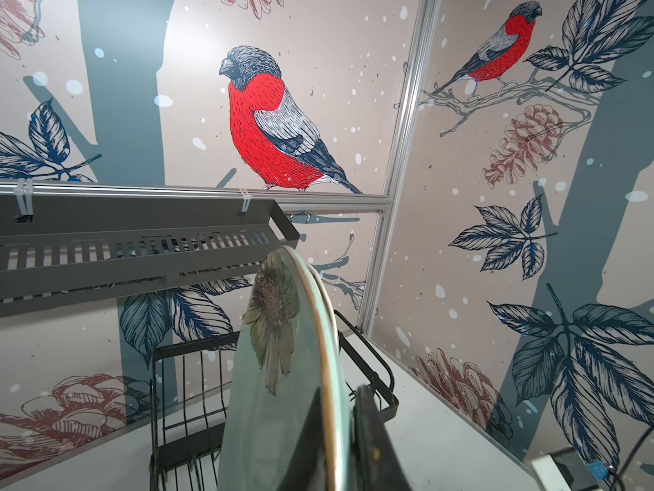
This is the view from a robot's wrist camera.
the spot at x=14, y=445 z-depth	47 centimetres
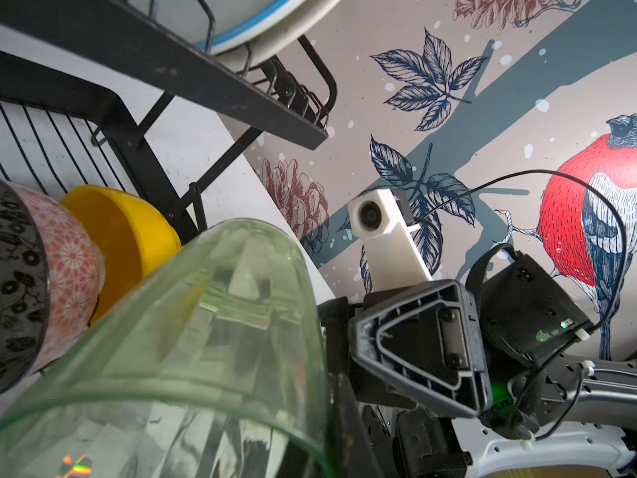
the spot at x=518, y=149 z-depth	50 centimetres
